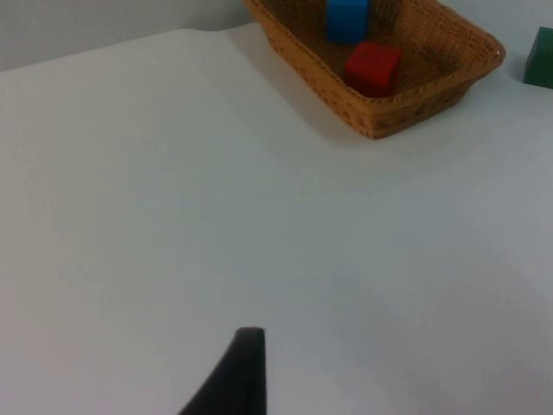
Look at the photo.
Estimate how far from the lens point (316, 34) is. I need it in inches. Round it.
~28 in
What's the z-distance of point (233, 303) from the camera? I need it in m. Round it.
~0.45 m
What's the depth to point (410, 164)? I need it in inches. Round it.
~22 in
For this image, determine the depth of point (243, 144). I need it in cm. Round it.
~58 cm
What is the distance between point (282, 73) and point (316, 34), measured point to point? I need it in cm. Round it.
~8 cm
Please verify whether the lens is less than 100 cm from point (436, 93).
yes
